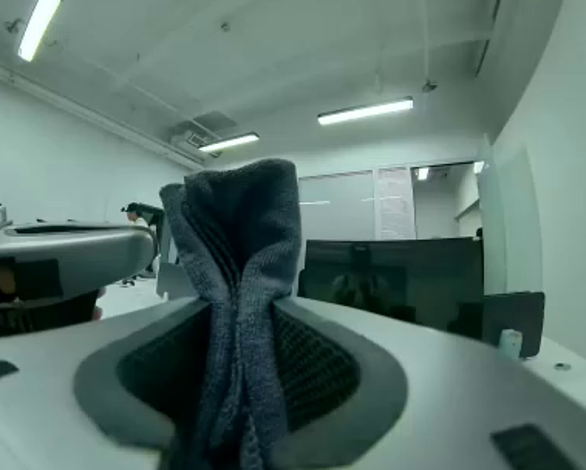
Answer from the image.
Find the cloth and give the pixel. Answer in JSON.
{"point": [238, 241]}
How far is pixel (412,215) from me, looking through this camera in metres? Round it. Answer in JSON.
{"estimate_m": 3.1}
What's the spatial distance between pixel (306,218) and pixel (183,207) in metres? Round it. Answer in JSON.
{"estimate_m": 3.6}
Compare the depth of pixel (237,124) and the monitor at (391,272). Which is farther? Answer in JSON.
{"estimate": "pixel (237,124)"}
